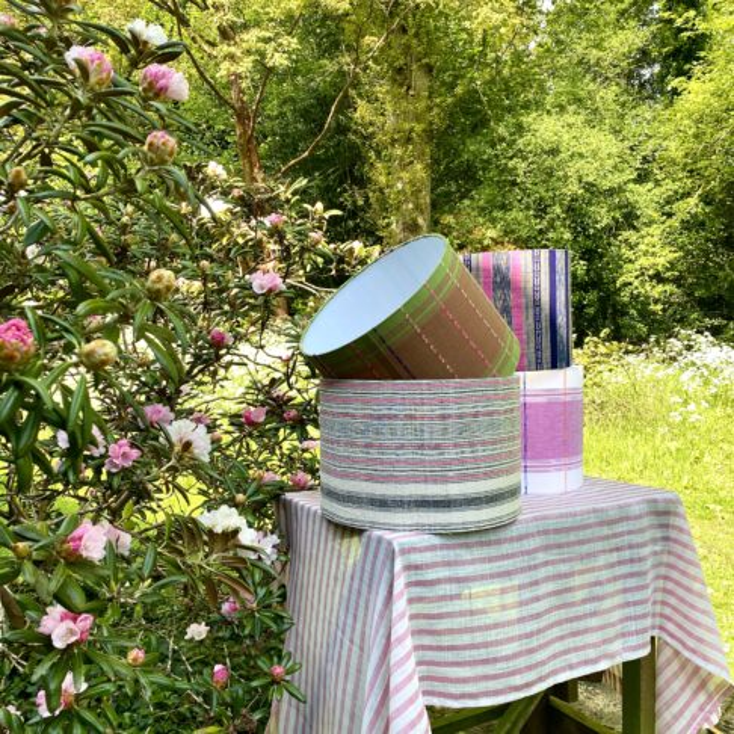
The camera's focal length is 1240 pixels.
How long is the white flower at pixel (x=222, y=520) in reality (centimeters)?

I'd put the white flower at pixel (x=222, y=520) at 7.7 cm.

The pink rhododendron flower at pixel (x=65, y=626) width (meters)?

Close to 0.066 m.

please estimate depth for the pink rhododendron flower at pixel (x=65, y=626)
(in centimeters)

The depth is 162.6 cm.

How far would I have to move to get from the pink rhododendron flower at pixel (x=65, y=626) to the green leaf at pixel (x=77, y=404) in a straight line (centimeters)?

Best guess: 30.4 cm.

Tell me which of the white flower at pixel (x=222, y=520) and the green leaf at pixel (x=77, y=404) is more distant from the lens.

The white flower is the farther one.

